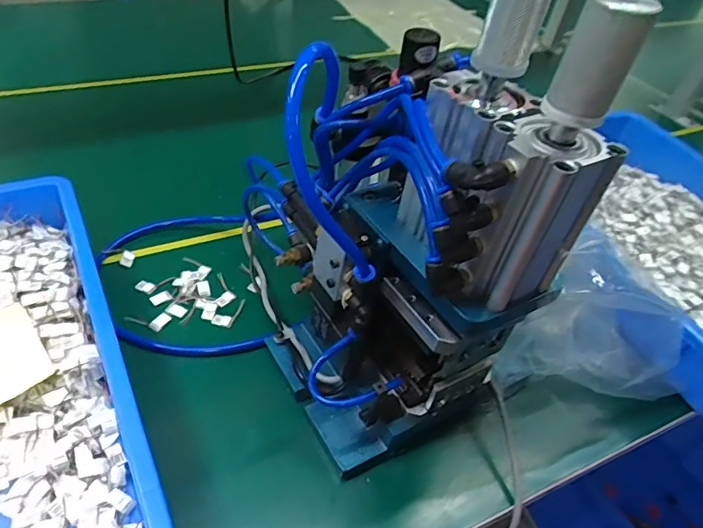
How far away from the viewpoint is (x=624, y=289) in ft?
1.70

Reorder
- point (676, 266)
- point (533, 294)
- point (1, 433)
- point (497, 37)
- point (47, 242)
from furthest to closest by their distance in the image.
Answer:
1. point (676, 266)
2. point (47, 242)
3. point (1, 433)
4. point (533, 294)
5. point (497, 37)

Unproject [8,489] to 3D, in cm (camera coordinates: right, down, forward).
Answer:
(-25.2, 16.6, 35.0)

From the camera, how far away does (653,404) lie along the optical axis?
1.662 feet

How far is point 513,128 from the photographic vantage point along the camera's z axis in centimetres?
27.9

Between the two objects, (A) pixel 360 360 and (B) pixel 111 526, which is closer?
(B) pixel 111 526

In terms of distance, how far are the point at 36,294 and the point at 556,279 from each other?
16.74 inches

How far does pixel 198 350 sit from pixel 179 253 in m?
0.14

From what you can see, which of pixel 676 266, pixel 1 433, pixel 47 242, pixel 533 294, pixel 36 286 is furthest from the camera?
pixel 676 266

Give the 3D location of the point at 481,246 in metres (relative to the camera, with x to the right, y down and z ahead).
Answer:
(0.073, -0.010, 0.298)

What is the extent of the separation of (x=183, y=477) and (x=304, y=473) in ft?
0.32

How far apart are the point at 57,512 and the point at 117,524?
45 millimetres

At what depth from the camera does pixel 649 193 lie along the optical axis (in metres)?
0.76

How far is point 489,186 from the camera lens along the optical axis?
0.26 m

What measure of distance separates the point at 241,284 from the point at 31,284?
0.20 meters

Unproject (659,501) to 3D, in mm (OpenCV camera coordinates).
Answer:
(614, 478, 1049)

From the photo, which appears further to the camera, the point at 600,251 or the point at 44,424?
the point at 600,251

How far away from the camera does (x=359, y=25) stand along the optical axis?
46.61 inches

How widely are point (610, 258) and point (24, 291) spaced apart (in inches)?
21.72

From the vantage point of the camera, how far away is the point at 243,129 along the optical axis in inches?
35.69

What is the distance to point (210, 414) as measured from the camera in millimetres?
427

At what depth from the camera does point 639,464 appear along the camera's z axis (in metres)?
1.02

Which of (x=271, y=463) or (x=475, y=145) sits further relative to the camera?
(x=271, y=463)
